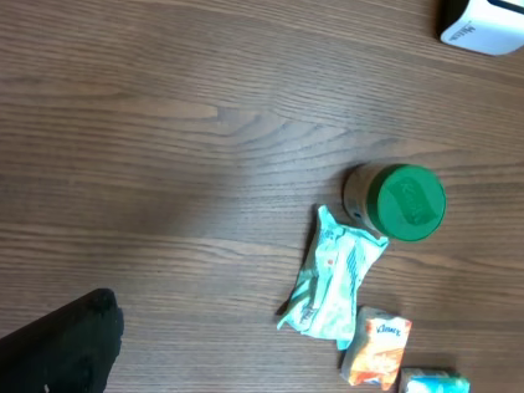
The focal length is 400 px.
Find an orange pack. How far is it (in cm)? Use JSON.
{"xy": [373, 357], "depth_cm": 39.2}
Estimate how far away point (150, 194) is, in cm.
36.2
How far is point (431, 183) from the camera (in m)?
0.346
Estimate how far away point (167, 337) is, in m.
0.370
